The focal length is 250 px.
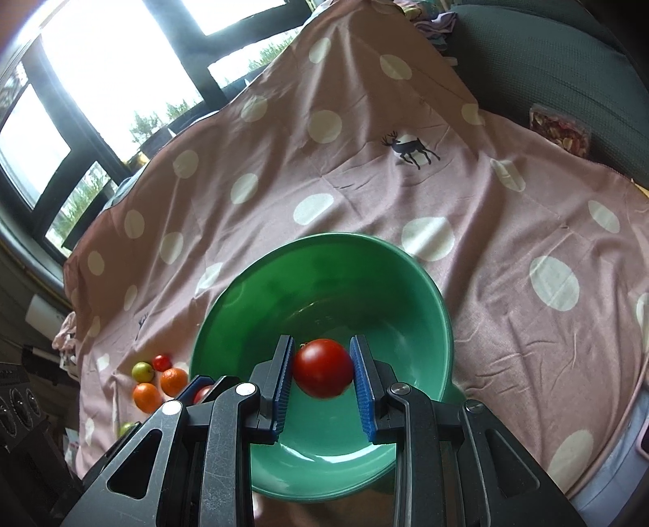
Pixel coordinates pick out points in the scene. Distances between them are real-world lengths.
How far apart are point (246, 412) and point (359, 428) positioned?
0.472 ft

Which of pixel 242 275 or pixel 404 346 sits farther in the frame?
pixel 242 275

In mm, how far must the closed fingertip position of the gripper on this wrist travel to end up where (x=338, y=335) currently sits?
108

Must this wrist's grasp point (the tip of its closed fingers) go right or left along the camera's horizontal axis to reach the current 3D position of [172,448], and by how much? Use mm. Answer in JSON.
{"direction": "left", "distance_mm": 43}

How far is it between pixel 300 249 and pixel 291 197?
0.220m

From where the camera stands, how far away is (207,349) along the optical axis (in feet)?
0.672

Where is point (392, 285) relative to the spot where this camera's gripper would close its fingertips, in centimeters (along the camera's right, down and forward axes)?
(5.5, -3.1, 6.9)

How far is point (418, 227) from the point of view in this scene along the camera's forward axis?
0.276 metres

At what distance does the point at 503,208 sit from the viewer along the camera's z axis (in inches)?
9.87

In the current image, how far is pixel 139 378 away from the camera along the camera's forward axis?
28.9 cm

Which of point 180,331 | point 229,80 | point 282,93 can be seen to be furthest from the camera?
point 229,80

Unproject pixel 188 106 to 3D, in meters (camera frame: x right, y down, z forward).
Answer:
(-0.650, -0.822, 0.858)

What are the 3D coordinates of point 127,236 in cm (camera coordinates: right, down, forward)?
(-48.5, -10.3, 47.5)

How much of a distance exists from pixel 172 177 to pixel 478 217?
1.923ft

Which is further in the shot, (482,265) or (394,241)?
(394,241)

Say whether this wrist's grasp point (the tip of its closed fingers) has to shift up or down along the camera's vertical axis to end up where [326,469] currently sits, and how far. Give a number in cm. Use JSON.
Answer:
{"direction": "down", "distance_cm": 11.0}

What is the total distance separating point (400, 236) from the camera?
277 mm

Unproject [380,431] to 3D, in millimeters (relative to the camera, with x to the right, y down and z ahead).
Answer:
(17, 47, 65)

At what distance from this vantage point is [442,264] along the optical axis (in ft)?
0.773

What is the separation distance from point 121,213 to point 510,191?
2.569 feet

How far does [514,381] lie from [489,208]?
0.659 feet

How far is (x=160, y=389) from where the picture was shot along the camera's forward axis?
0.956 ft

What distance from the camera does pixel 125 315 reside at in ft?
1.476

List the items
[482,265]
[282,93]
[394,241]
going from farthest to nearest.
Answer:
[282,93] → [394,241] → [482,265]

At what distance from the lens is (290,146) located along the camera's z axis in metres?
0.438

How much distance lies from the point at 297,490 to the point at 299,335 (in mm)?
156

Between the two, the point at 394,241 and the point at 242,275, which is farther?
the point at 394,241
